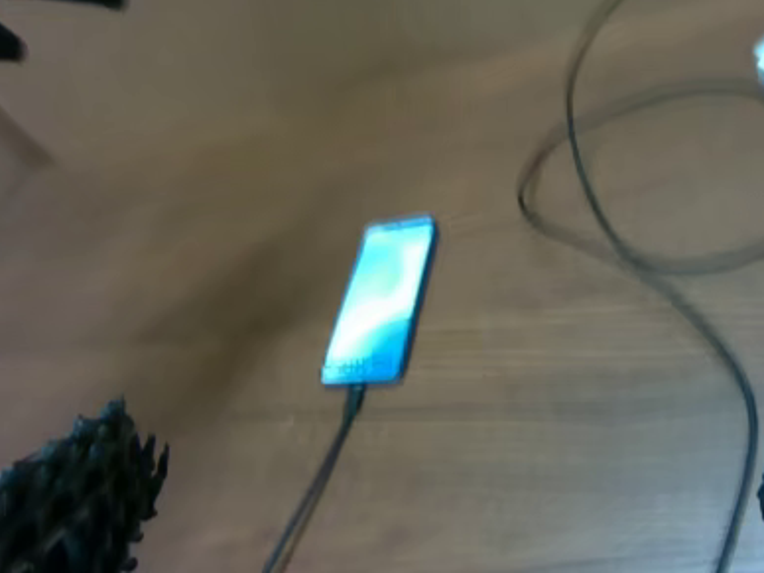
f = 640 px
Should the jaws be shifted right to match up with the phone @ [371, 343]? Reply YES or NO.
NO
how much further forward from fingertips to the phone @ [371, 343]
35.2 centimeters
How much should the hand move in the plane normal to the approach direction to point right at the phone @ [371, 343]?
left 8.8 centimeters; down 23.4 centimeters
